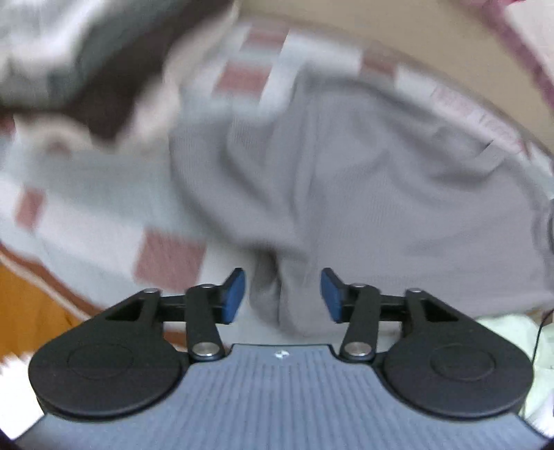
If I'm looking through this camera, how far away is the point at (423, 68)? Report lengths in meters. It's 0.373 m away.
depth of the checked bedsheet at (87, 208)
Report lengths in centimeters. I'd estimate 25.3 cm.
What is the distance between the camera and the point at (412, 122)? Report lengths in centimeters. About 36.2 cm.
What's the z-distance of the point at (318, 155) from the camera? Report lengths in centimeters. 30.0 cm, roughly.
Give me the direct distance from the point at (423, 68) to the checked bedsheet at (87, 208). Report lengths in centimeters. approx 60.4 cm
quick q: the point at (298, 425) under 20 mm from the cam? nope
